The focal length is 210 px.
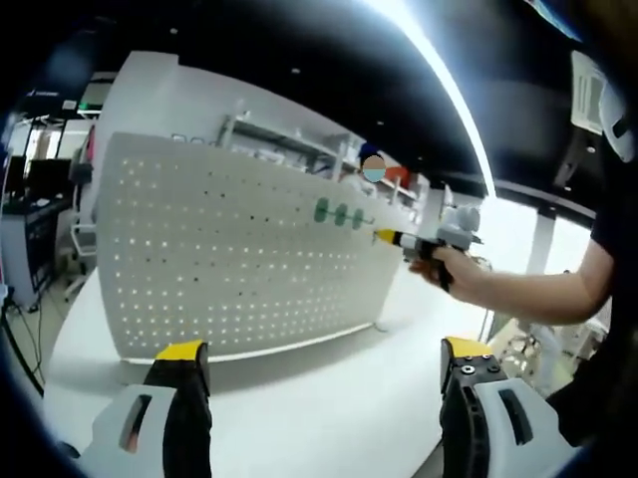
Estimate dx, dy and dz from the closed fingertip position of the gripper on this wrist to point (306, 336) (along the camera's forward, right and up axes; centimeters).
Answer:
(33.9, -3.5, -16.5)

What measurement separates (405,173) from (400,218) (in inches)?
183.71

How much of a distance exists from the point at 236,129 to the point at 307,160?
49.77 inches

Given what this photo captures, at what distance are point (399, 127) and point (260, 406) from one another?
3756 mm

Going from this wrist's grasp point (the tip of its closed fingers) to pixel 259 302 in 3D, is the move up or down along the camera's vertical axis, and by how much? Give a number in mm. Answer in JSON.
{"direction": "down", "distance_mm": 53}

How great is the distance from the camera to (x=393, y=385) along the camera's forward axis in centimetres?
36.8

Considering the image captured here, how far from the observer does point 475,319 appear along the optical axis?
825 mm

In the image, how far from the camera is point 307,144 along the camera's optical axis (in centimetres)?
247.5

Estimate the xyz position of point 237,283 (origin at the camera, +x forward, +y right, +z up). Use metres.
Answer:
(0.321, -0.137, -0.063)

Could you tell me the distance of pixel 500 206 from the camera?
372.4cm

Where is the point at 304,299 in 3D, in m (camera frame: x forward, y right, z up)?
(0.422, -0.036, -0.112)

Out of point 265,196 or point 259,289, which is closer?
point 265,196

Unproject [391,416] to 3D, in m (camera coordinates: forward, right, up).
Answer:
(0.279, 0.127, -0.318)

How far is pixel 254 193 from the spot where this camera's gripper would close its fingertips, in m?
0.23

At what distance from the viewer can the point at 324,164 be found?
3257 millimetres

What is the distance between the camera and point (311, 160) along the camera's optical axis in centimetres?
312.8

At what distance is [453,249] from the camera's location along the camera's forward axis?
29.7cm

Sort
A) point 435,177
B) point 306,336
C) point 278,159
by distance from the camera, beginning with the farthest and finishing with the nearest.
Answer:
1. point 435,177
2. point 278,159
3. point 306,336

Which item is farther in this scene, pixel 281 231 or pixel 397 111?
pixel 397 111

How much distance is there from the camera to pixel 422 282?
4.426 feet

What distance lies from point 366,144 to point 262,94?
7.264 feet

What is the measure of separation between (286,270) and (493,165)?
14.898 ft

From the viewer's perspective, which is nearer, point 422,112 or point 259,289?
point 259,289

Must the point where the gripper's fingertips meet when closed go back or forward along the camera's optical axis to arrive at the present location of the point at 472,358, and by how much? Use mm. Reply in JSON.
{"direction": "back", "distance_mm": 50}

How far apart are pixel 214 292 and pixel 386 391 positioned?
38.4 cm

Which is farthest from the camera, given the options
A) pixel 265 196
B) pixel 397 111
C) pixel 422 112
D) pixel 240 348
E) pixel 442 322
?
pixel 397 111

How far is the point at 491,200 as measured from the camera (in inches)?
155.43
